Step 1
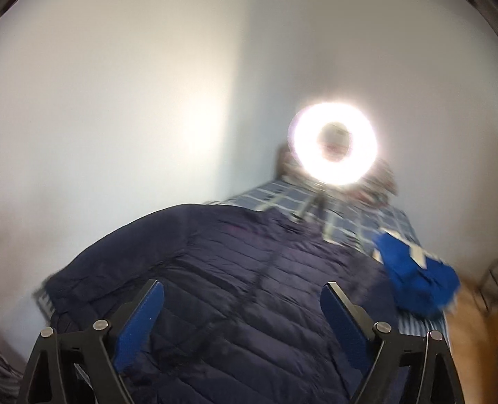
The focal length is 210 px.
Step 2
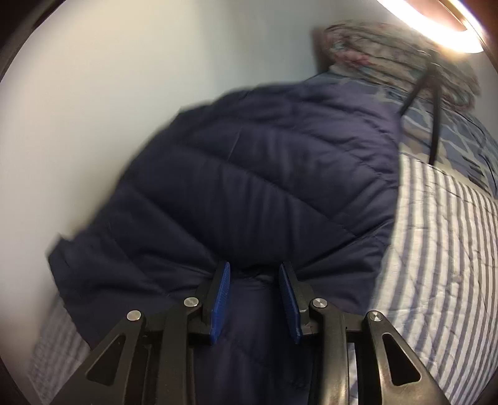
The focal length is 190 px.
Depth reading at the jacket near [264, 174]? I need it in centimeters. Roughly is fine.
~14 cm.
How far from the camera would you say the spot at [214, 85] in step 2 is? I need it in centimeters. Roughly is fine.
~29 cm.
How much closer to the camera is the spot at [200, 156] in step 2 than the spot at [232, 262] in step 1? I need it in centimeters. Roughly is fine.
36 cm.
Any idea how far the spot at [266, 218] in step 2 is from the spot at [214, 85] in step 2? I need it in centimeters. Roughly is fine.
~30 cm.
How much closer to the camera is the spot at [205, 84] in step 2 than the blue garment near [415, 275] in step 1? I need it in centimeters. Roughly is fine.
16 cm.
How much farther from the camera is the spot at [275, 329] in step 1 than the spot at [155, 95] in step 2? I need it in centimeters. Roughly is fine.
13 cm.
